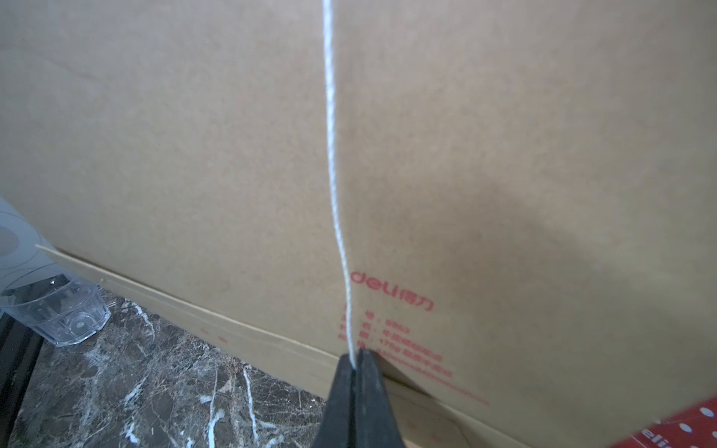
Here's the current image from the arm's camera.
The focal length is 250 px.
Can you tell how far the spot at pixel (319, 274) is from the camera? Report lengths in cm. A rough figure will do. 8cm
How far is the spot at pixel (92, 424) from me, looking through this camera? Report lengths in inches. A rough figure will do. 11in
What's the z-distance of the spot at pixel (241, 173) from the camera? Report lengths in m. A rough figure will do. 0.07m
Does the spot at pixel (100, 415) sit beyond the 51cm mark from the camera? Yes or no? no
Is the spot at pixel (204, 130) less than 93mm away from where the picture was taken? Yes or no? yes
